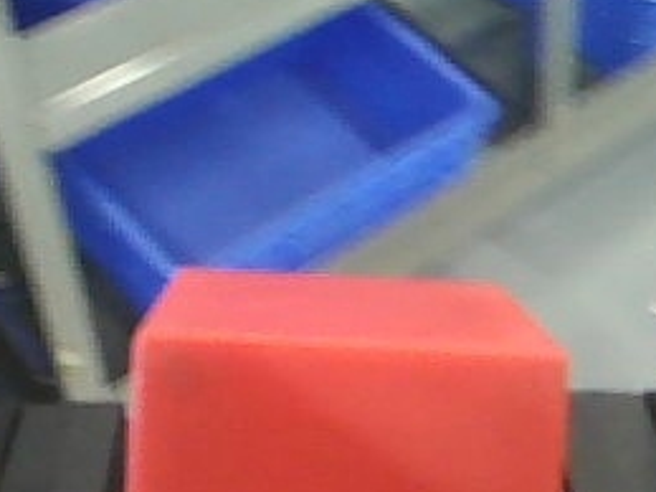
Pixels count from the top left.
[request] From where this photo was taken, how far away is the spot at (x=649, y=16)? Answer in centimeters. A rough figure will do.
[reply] 152 cm
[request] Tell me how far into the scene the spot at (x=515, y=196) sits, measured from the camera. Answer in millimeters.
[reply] 1643 mm
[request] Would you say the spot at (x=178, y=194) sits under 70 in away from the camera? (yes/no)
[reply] yes
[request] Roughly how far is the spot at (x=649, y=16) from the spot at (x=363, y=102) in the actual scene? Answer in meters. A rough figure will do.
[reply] 0.37 m
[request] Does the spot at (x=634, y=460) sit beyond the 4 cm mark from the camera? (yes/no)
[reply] yes
